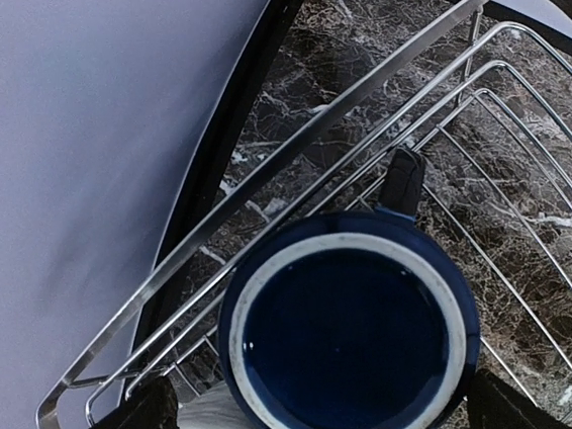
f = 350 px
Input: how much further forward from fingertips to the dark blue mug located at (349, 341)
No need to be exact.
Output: The dark blue mug located at (349, 341) is 1 centimeter ahead.
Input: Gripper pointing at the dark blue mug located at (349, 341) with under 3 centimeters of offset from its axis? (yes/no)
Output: yes
